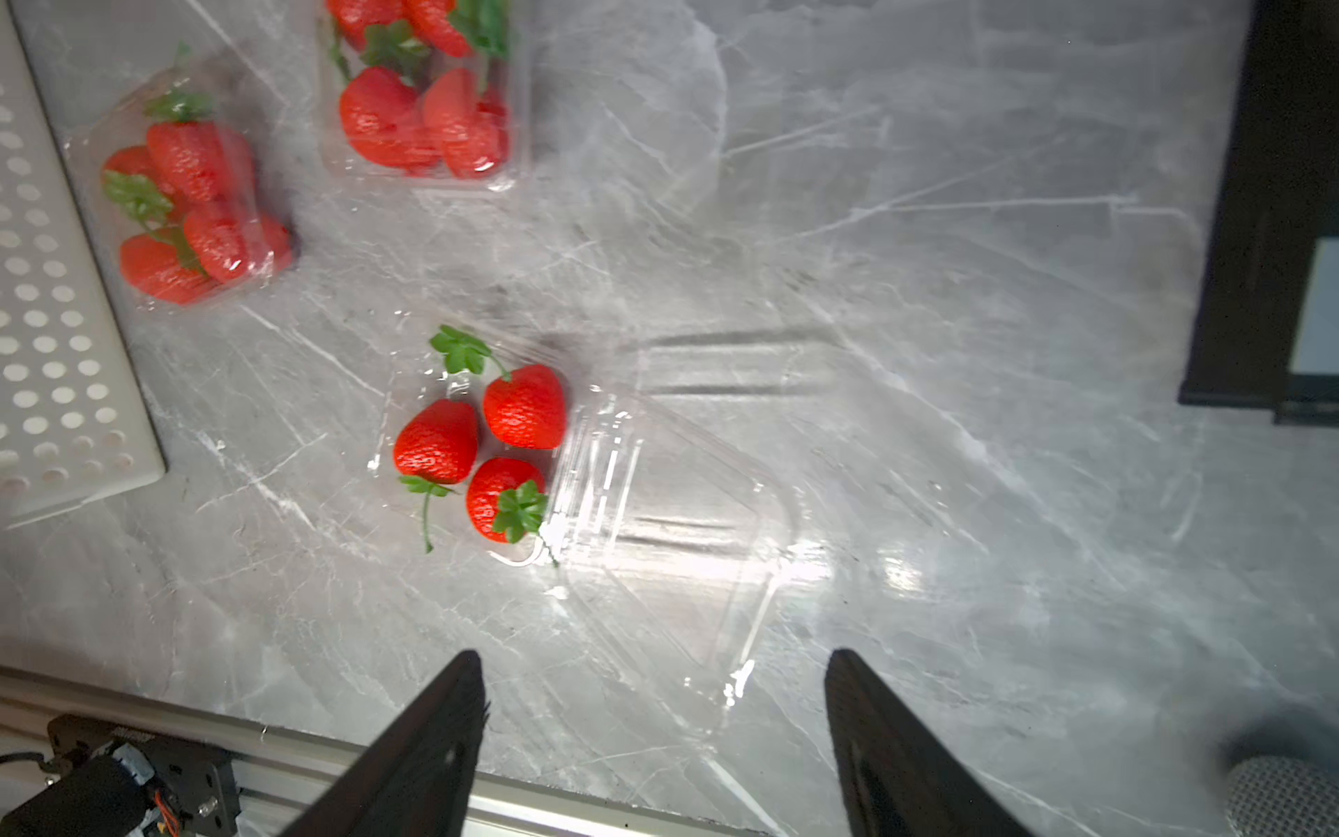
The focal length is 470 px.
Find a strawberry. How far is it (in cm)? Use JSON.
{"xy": [439, 440], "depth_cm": 23.3}
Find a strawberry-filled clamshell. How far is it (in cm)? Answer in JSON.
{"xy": [634, 527], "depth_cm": 24.5}
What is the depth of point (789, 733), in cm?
24.2
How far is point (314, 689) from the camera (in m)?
0.325
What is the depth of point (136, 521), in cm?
34.4
